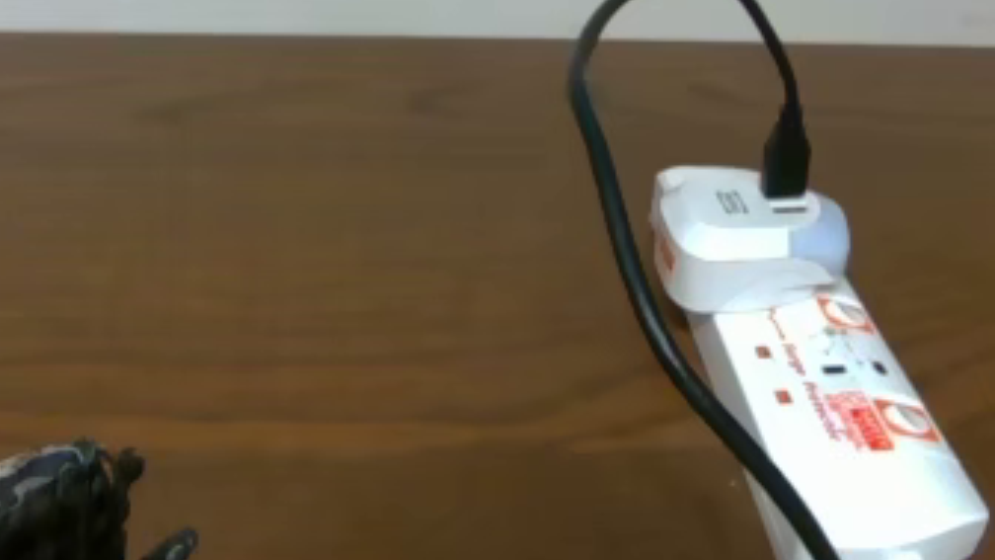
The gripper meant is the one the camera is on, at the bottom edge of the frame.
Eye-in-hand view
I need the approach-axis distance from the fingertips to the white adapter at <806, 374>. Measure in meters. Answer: 0.202 meters or so.
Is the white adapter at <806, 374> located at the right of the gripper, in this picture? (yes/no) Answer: Yes.
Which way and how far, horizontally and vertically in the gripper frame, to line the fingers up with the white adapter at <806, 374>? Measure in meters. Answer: Shift 0.075 meters right and 0.126 meters down.
